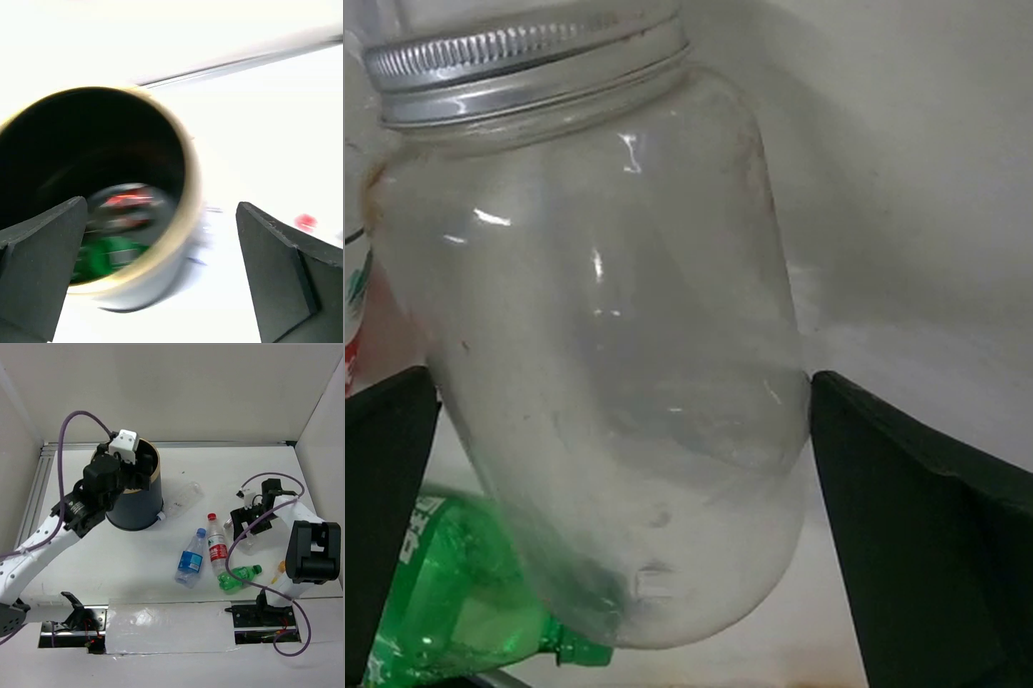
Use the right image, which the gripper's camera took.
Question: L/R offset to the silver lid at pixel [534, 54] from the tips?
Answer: Something like 1.2 centimeters left.

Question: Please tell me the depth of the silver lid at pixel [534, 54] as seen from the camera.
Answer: Its depth is about 10.3 centimeters.

